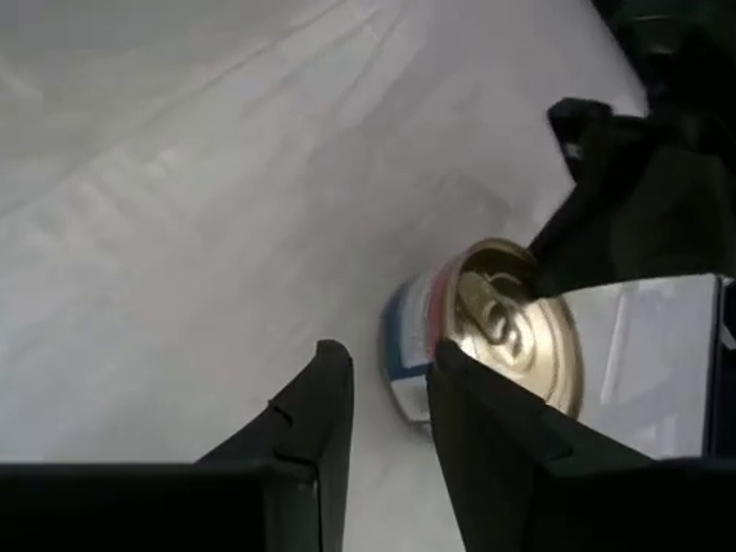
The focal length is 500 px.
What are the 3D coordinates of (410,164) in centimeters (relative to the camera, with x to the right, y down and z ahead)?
(2.1, -5.8, 26.0)

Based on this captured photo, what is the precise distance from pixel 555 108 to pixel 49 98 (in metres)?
0.255

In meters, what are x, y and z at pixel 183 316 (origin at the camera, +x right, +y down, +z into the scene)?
(-0.062, 0.014, 0.162)

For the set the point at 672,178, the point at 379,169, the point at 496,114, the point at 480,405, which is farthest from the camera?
the point at 496,114

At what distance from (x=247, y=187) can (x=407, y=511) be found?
0.142 m

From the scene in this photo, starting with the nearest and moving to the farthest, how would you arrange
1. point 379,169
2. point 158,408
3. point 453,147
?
1. point 158,408
2. point 379,169
3. point 453,147

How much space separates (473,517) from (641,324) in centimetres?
34.9

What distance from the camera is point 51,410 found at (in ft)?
0.429

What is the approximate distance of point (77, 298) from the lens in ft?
0.469

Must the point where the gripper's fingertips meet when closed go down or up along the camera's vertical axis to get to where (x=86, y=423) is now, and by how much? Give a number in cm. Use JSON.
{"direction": "down", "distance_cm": 2.2}

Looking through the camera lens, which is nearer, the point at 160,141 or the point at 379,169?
the point at 160,141

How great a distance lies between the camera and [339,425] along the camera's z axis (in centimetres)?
7.3

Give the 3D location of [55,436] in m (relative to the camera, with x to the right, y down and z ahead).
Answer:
(-0.085, 0.044, 0.130)

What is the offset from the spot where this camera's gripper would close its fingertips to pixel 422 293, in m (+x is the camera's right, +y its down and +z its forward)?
(0.017, -0.013, 0.088)

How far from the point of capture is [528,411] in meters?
0.073

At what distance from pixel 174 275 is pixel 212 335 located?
24mm

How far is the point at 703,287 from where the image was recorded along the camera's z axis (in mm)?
478

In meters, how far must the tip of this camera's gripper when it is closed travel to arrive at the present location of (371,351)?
0.098

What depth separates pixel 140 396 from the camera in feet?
0.480

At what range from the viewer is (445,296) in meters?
0.186

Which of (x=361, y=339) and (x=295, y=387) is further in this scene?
(x=361, y=339)

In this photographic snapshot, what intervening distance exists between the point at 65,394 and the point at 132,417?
0.065 ft

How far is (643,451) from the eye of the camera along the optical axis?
0.324 meters

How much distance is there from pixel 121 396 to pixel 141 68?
11.8cm

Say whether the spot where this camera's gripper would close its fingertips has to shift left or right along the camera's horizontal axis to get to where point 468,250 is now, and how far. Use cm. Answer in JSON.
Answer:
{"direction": "right", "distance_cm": 3.5}

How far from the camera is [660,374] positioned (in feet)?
1.216

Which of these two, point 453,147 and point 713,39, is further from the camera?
point 453,147
